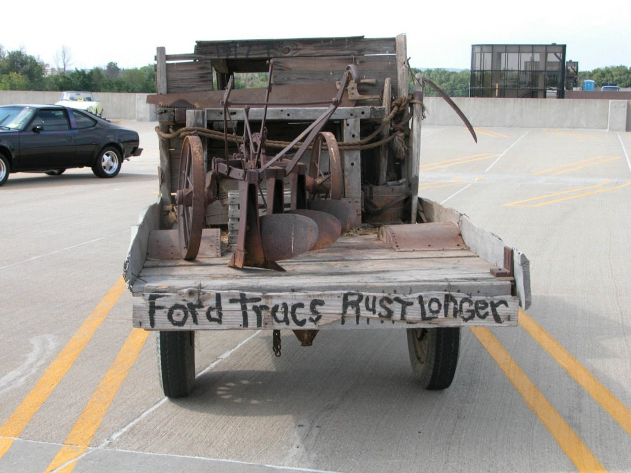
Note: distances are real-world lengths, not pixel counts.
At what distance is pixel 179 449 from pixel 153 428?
31 cm

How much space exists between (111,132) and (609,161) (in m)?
13.6

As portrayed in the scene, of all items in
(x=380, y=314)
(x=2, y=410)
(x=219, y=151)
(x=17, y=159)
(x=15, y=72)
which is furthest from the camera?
(x=15, y=72)

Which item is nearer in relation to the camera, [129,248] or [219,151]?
[129,248]

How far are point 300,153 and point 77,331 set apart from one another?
8.55 feet

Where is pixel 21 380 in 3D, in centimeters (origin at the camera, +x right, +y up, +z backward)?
(-194, -95, -446)

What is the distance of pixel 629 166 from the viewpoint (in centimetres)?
1816

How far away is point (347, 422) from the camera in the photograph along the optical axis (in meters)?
3.83

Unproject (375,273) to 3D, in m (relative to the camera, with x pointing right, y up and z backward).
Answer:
(0.34, -0.21, -3.84)

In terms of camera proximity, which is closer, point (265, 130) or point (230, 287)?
point (230, 287)

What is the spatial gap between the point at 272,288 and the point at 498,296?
1.14 m

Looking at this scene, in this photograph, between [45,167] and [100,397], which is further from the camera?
[45,167]

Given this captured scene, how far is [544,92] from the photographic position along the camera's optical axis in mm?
37125

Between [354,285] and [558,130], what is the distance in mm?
29056

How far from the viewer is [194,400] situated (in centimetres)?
411

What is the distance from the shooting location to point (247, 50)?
6.63 meters

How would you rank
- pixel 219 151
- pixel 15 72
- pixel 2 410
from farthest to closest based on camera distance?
1. pixel 15 72
2. pixel 219 151
3. pixel 2 410

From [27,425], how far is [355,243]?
247 cm

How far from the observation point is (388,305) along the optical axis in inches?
132

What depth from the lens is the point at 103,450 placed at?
11.5 feet

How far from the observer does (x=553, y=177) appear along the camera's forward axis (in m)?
16.0

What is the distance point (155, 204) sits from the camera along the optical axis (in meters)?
5.30

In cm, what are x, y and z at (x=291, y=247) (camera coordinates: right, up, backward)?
(-14, -6, -393)
